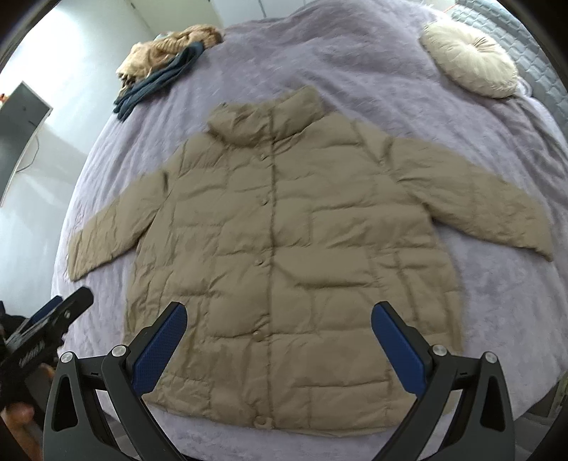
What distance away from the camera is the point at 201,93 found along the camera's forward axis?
1.712 ft

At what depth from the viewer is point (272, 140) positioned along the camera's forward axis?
1.234 feet

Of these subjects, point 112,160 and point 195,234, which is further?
point 112,160

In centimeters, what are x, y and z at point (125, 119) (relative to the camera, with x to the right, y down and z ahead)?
(-60.2, -48.2, 60.5)

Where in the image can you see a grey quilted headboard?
(525, 46)

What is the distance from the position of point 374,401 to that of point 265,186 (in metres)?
0.347

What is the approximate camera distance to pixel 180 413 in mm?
240

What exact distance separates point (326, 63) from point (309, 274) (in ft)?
1.825

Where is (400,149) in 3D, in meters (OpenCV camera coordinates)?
(0.204, -0.154, 0.298)

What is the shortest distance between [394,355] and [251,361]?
8.13 inches

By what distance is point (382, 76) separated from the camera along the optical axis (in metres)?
0.414

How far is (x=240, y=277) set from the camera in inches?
11.42

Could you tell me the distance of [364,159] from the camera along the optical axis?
314 mm

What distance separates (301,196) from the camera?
12.72 inches

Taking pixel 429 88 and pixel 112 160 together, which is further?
pixel 112 160

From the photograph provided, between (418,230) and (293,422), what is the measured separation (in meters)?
0.302

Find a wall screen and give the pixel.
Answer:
(21,142)

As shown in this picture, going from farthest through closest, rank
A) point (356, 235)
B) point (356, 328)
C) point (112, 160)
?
point (112, 160) → point (356, 235) → point (356, 328)

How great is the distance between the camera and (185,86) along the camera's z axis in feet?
1.819
